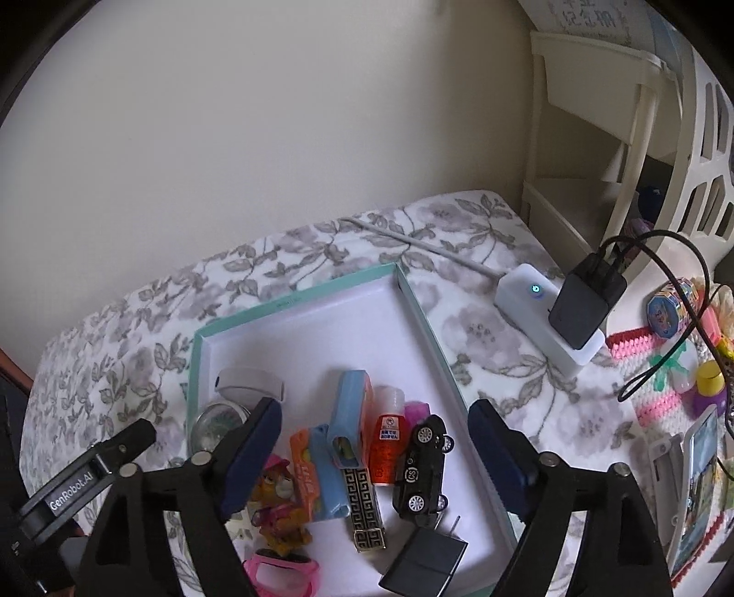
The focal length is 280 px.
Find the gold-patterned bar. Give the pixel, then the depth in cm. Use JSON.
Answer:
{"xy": [364, 510], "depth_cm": 16.3}

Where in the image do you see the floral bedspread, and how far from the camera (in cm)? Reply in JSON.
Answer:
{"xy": [486, 331], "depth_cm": 25.0}

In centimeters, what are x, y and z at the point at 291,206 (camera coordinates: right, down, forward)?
(-12.0, -17.4, 38.2)

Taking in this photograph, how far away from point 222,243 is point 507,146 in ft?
1.58

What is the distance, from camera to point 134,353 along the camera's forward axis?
30.8cm

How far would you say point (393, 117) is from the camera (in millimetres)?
308

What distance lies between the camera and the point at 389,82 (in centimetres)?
26.7

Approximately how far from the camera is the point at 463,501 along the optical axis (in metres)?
0.17

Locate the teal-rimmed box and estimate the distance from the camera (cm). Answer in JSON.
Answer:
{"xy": [293, 301], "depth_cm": 27.8}

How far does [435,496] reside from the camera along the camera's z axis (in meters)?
0.15

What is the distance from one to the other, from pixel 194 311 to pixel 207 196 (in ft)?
0.57

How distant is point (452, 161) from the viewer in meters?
0.37

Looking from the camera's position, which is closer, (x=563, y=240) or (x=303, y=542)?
(x=303, y=542)

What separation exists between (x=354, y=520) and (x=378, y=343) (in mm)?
154

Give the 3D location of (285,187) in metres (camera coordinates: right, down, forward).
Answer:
(-0.125, -0.196, 0.359)

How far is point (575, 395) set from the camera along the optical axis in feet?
0.64

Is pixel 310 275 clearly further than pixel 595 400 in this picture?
Yes

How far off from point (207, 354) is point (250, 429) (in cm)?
23.5

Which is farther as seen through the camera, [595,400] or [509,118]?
[509,118]

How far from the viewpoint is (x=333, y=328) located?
0.903ft
